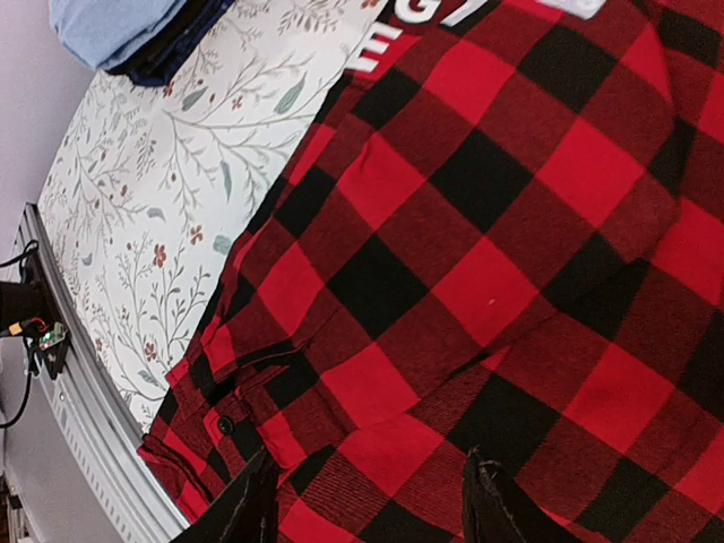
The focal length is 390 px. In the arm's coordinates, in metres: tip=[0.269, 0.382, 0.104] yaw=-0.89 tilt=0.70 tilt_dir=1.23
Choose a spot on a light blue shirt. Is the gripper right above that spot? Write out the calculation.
Light blue shirt: at (102, 33)
Spot straight below the gripper: (443, 402)
Error right in the picture ≈ -0.249 m
Error up in the picture ≈ 0.283 m
Picture right, in the arm's axes = (cos(yaw), sin(yaw)) = (cos(-0.89), sin(-0.89)) = (0.629, -0.777)
Picture up, in the arm's axes = (-sin(yaw), cos(yaw)) = (0.777, 0.629)
Move = error right × picture right + error up × picture up = -0.249 × (0.629, -0.777) + 0.283 × (0.777, 0.629) = (0.063, 0.371) m
Goal = tip + move = (0.269, 0.382) + (0.063, 0.371) = (0.332, 0.753) m
Length of the move = √(0.063² + 0.371²) = 0.376 m
Lined up (within 0.02 m)? 0.376 ≥ 0.02, so no
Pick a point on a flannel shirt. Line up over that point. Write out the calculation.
Flannel shirt: at (514, 300)
Spot straight below the gripper: (443, 402)
Error right in the picture ≈ 0.035 m
Error up in the picture ≈ 0.046 m
Picture right, in the arm's axes = (cos(yaw), sin(yaw)) = (cos(-0.89), sin(-0.89)) = (0.629, -0.777)
Picture up, in the arm's axes = (-sin(yaw), cos(yaw)) = (0.777, 0.629)
Move = error right × picture right + error up × picture up = 0.035 × (0.629, -0.777) + 0.046 × (0.777, 0.629) = (0.058, 0.002) m
Goal = tip + move = (0.269, 0.382) + (0.058, 0.002) = (0.327, 0.384) m
Length of the move = √(0.058² + 0.002²) = 0.058 m
Lined up to begin with (within 0.02 m)? 0.058 ≥ 0.02, so no
